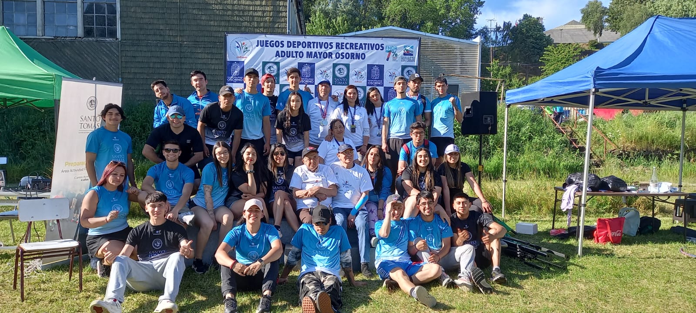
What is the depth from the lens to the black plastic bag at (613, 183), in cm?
662.5
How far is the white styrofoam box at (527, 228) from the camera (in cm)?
695.3
